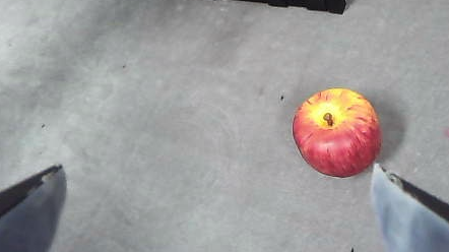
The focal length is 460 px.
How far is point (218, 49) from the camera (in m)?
0.540
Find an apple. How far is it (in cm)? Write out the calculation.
Position in the image: (336, 130)
Opposite edges: (318, 93), (358, 173)
Apparent size = sqrt((358 - 318)^2 + (173 - 93)^2) = 89 px
Physical size: about 7.4 cm
Distance = focal length * physical size / apparent size = 460 * 7.4 / 89 = 38.2 cm
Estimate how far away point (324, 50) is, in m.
0.489
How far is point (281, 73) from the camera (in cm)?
49.1
